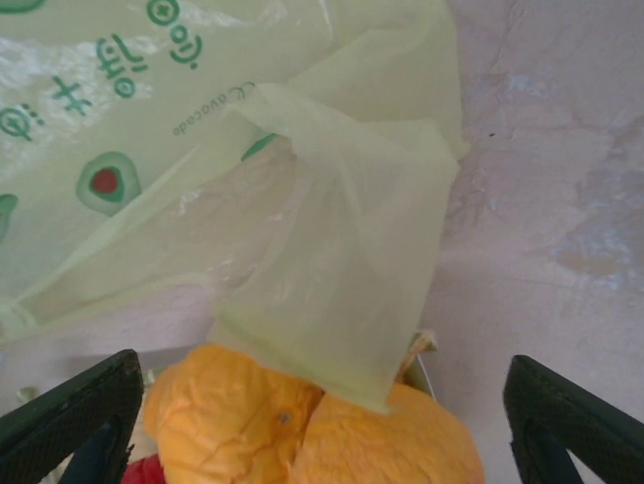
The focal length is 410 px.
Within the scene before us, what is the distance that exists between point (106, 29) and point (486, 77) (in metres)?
0.20

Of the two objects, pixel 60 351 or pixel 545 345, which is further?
pixel 60 351

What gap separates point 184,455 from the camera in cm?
13.1

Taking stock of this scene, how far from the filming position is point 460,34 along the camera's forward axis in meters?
0.20

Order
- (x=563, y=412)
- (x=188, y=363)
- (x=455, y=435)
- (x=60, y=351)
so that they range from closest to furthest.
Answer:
(x=563, y=412), (x=455, y=435), (x=188, y=363), (x=60, y=351)

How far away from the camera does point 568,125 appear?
17.8 centimetres

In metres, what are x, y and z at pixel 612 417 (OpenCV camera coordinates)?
(0.048, 0.029, 0.066)

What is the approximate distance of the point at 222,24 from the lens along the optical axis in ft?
0.71

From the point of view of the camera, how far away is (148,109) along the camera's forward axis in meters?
0.23

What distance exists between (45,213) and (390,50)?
0.721ft

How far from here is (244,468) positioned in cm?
13.0

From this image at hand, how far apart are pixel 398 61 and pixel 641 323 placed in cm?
15.5

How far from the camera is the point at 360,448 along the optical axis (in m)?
0.12

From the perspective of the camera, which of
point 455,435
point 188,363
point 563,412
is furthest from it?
point 188,363

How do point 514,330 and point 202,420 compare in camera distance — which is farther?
point 514,330

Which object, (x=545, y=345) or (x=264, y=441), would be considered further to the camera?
(x=545, y=345)

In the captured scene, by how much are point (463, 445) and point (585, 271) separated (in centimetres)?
9.7

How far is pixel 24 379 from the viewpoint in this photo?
0.813 ft

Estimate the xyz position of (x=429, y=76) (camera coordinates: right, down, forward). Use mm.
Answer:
(53, -81, 197)

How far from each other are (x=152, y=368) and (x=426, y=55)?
0.22 meters

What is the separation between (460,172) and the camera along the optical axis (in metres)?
0.19

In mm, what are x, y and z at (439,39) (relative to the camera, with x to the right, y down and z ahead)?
(58, -100, 198)

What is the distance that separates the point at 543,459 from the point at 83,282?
249 millimetres
